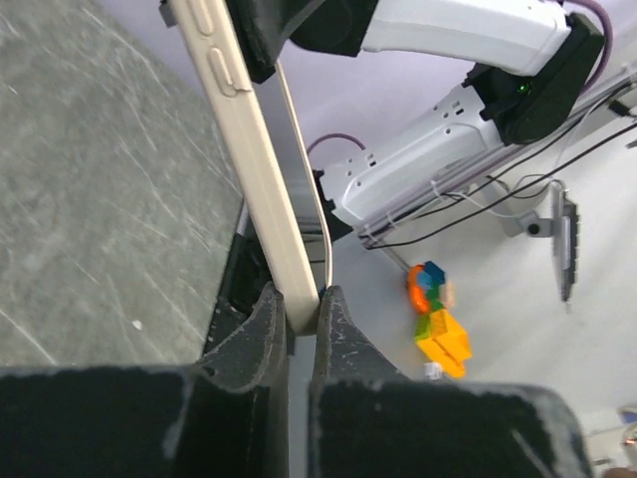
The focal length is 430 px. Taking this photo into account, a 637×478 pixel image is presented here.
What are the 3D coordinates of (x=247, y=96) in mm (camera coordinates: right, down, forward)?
(-17, -35, 106)

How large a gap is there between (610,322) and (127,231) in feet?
4.836

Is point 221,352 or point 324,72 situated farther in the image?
point 324,72

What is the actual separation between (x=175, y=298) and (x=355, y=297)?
37.5 centimetres

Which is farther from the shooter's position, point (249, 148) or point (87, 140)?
point (87, 140)

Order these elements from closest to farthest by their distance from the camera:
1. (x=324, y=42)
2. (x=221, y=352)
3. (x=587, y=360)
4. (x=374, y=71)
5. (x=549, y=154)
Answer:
(x=221, y=352)
(x=324, y=42)
(x=374, y=71)
(x=549, y=154)
(x=587, y=360)

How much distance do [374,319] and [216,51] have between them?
2.316 feet

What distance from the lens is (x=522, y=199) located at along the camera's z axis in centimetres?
83.9

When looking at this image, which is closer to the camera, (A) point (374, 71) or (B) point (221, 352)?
(B) point (221, 352)

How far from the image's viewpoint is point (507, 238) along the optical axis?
111.1cm

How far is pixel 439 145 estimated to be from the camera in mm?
439

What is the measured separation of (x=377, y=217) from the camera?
88.9 cm

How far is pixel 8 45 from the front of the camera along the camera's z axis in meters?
0.454

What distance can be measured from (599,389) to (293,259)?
1.908m

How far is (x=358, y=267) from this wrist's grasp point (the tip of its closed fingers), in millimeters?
686

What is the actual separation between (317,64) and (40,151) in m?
0.430

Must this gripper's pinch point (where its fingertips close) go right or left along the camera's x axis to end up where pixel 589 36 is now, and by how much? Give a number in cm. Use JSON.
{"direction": "right", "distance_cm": 22.0}

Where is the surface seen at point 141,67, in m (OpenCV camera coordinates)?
(-0.252, -0.245, 0.617)

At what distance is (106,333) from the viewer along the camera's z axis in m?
0.375

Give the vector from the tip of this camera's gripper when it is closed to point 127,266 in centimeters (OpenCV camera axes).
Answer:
(-18.6, 0.9, 27.8)

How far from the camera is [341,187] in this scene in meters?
0.483

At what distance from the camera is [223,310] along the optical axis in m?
0.495

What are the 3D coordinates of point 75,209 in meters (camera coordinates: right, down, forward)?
(-0.233, -0.028, 0.415)

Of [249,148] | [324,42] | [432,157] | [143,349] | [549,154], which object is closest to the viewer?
[249,148]

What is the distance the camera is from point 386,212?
0.879m

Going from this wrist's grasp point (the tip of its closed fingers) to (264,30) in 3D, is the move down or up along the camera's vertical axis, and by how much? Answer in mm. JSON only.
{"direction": "up", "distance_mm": 77}

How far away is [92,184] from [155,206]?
0.073 meters
